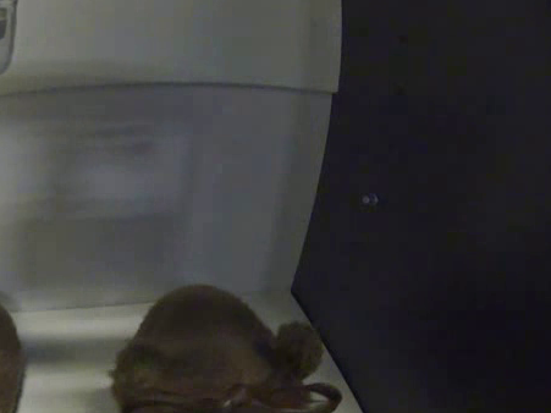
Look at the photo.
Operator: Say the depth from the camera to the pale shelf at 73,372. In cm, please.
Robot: Approx. 17.1 cm
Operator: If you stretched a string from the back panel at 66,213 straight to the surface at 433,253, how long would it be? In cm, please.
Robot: Approx. 18.2 cm
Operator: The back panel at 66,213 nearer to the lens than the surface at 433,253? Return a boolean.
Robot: False
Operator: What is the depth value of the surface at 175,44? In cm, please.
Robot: Approx. 17.3 cm
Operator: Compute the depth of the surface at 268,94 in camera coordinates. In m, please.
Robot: Approx. 0.203 m
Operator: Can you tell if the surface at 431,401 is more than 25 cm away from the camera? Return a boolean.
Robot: False
